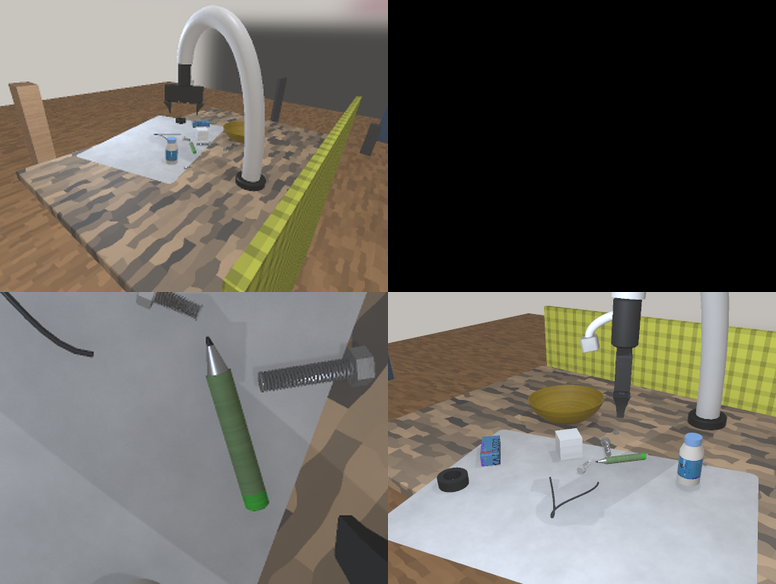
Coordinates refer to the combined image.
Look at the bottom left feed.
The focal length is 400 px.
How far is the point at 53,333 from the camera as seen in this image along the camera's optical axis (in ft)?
0.724

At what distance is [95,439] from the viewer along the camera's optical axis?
238mm

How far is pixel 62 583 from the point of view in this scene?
0.265 m

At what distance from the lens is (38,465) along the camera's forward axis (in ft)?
0.795

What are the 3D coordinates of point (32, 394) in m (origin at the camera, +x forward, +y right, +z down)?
(0.230, -0.095, -0.026)

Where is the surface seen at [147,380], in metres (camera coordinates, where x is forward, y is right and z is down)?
(0.229, -0.027, -0.034)

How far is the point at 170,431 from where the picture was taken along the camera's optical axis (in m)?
0.238

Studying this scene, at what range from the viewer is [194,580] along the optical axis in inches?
10.46

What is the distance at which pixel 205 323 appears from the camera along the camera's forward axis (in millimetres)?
221

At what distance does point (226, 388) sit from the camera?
8.55 inches

